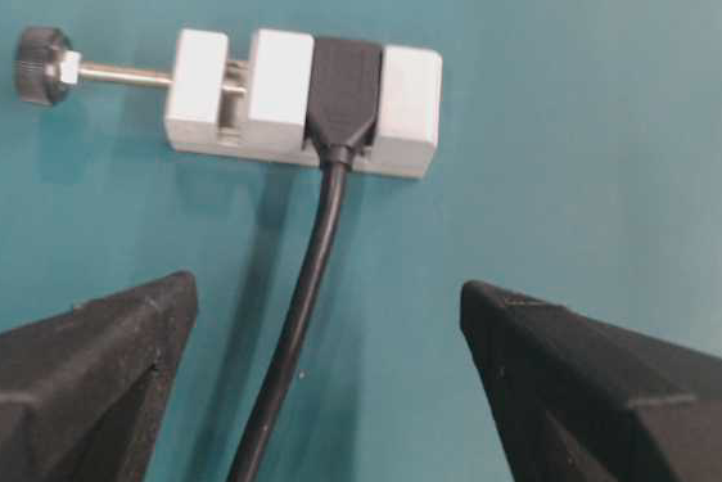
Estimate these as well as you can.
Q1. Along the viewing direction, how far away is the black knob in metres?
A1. The black knob sits about 0.194 m away.

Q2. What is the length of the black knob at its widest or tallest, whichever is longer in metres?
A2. It's about 0.018 m long.

